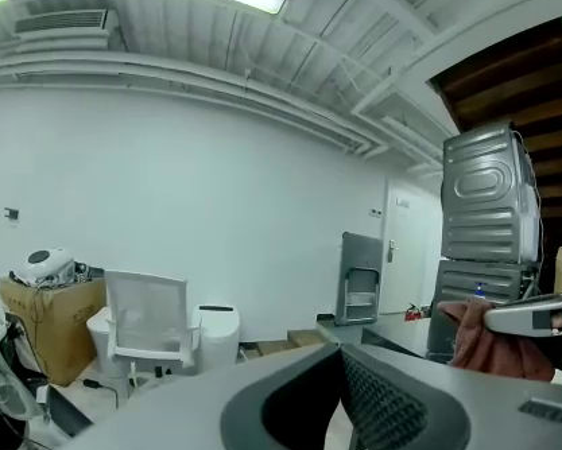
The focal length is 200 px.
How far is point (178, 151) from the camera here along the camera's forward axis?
2043 millimetres

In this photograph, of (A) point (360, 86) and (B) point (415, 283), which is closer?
(A) point (360, 86)

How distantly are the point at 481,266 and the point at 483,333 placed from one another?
1041mm

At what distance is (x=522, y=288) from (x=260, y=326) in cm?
224.3

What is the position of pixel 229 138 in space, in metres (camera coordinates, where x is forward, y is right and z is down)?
(2.200, -0.575, -0.931)

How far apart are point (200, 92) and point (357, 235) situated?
7.950 ft

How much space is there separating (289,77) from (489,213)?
2288 mm

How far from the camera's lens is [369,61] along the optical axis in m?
1.533

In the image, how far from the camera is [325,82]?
1.977 meters

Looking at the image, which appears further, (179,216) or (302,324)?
(302,324)

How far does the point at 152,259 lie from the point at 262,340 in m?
1.370

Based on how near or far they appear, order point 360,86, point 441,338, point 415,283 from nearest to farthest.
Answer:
1. point 441,338
2. point 360,86
3. point 415,283

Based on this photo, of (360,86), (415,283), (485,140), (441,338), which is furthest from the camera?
(415,283)

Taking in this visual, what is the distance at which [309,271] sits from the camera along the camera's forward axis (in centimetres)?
230.2

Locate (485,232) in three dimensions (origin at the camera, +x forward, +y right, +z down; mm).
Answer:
(744, 1079, 18)

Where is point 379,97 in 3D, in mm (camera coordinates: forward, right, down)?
(1693, 890, -1291)

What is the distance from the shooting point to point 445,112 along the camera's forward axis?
1484mm

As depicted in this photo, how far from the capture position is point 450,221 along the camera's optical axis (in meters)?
0.969

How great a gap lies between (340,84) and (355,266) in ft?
6.837

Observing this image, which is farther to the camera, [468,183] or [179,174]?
[179,174]

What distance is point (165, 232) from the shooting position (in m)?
1.947

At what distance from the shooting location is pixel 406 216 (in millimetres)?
2846

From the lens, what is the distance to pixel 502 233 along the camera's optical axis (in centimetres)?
65.4
